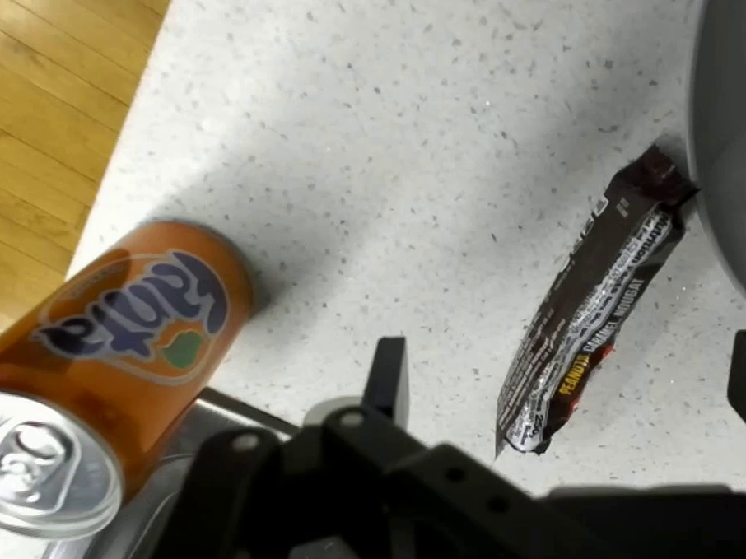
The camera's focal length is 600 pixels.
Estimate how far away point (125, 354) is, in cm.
16.9
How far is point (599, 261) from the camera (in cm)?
21.0
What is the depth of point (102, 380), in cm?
15.9
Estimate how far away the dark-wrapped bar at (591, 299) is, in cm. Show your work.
Actual size ≈ 2.9 cm
Edge pixels: (556, 278), (624, 320)
Size in pixels = √((624 − 556)² + (320 − 278)²) = 80 px
Distance from the camera = focal length × actual size ÷ size in pixels = 600 × 2.9 ÷ 80 = 21.8 cm
